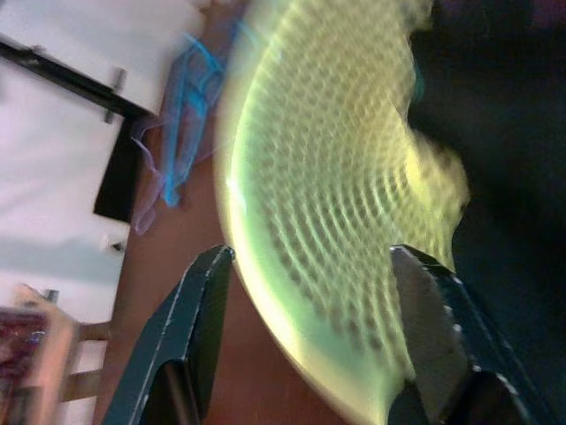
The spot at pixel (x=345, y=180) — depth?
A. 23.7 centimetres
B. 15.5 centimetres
A

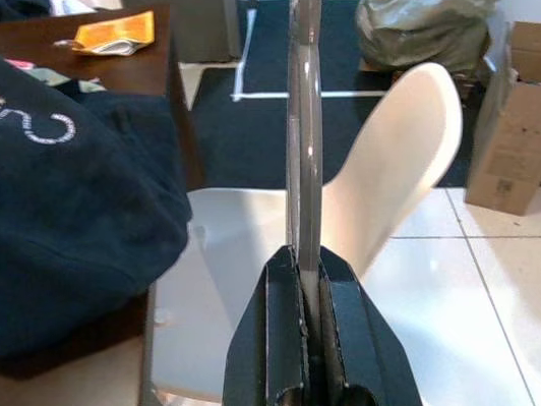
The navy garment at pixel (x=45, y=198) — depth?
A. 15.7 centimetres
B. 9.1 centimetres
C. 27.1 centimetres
C

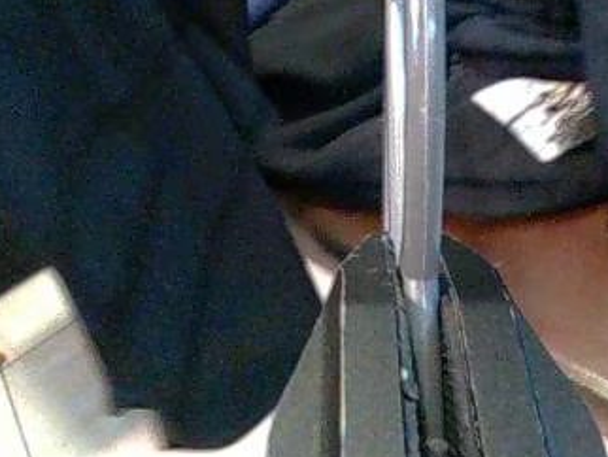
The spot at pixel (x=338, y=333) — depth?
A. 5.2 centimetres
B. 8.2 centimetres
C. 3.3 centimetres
B

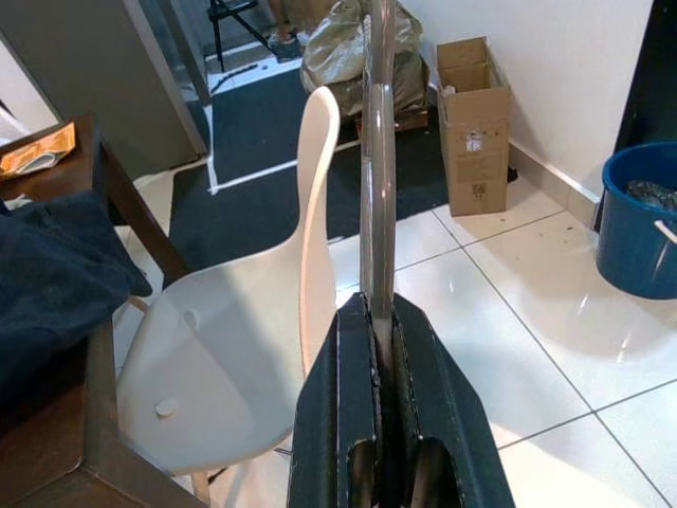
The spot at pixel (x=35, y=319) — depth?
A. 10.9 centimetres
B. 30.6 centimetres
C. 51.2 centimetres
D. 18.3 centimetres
B

